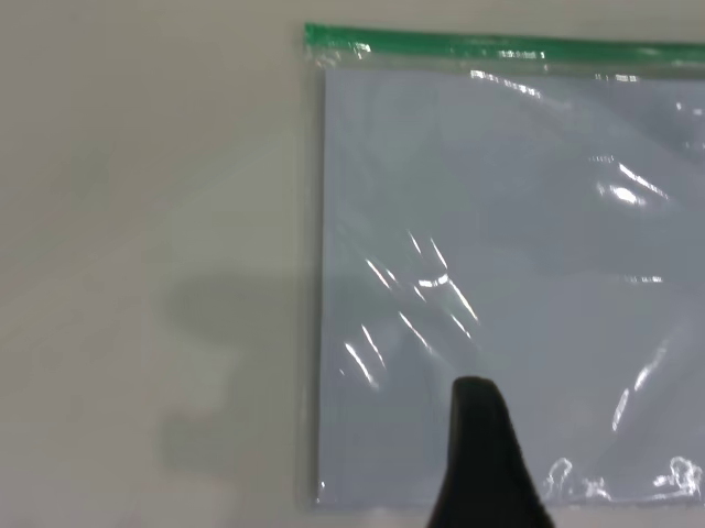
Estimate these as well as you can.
Input: Find the distance between the surface at column 206, row 290 and the surface at column 419, row 101. Answer in mm. A rough figure will do.
Output: Somewhere around 146 mm.
Input: What depth would a depth sensor at the camera report for the surface at column 307, row 481 (mm)? A rough figure will do.
Output: Depth: 331 mm.
Input: camera to the surface at column 573, row 173 distance pls
Answer in mm. A rough figure will do.
Output: About 350 mm.
Input: Say the depth of the surface at column 388, row 405. Answer in mm. A rough figure will do.
Output: 337 mm from the camera.
Input: is the surface at column 206, row 290 further away than 140 mm from cam
Yes or no?
Output: Yes
Input: The surface at column 307, row 481 from the surface at column 311, row 96, distance (mm)? A rough figure will do.
Output: Straight line: 194 mm.
Input: Distance from camera to the surface at column 419, row 101: does it exceed 100 mm? Yes or no?
Output: Yes
Input: Tell me the distance between the camera and the surface at column 649, row 45. Answer in mm. A rough figure will do.
Output: It's roughly 357 mm from the lens.
